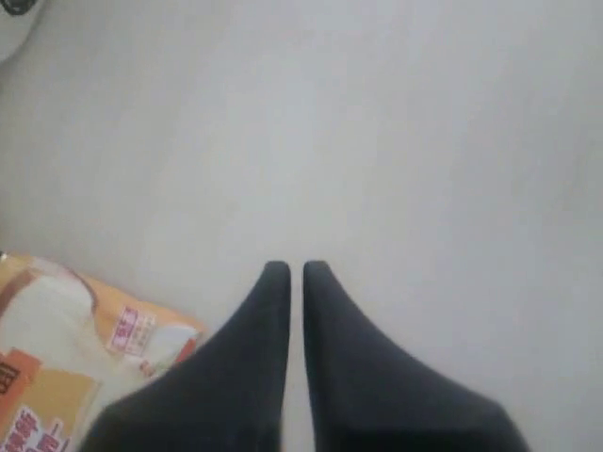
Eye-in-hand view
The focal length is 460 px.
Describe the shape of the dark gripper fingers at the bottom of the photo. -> Roughly triangular, with narrow upper tips
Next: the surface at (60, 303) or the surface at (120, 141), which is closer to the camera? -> The surface at (60, 303)
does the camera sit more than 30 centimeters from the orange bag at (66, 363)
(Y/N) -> N
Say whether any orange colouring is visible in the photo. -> Yes, there is orange colouring at the lower left.
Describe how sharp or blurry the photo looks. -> The photo looks soft and slightly blurry.
